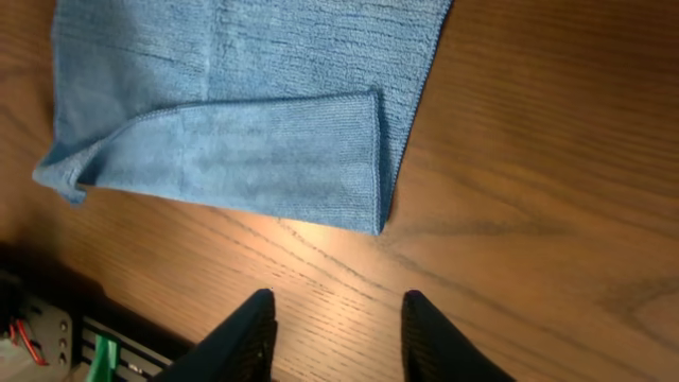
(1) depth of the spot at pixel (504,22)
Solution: 18.9 cm
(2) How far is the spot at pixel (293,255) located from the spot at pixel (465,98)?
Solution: 16.0 cm
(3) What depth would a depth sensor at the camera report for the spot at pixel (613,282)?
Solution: 19.9 cm
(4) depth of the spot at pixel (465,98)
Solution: 20.3 cm
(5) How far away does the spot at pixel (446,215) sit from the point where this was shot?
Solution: 22.0 cm
